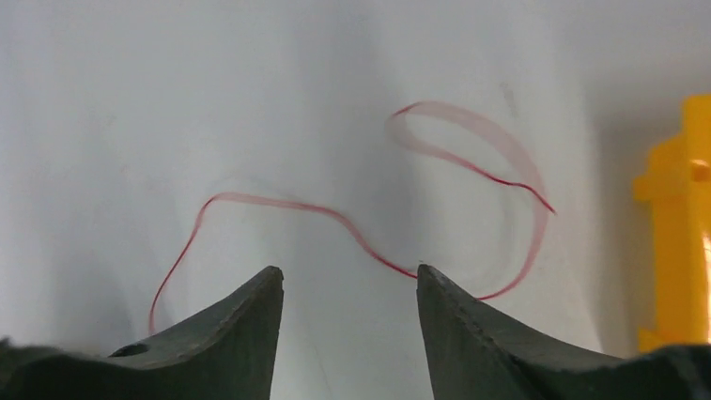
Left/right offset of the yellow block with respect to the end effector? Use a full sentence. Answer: To be in line with the yellow block, the fingertips should slide 15 centimetres to the right.
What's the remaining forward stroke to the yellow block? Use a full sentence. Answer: Ignoring sideways offset, the yellow block is ahead of the fingertips along the gripper's pointing direction by 4 centimetres.
